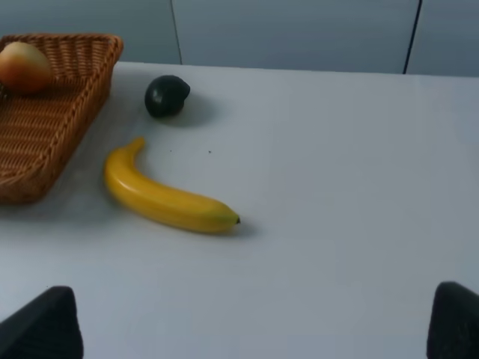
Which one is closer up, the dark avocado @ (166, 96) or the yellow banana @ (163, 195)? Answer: The yellow banana.
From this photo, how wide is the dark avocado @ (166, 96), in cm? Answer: 4.8 centimetres.
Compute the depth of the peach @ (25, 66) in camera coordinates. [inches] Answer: 23.4 inches.
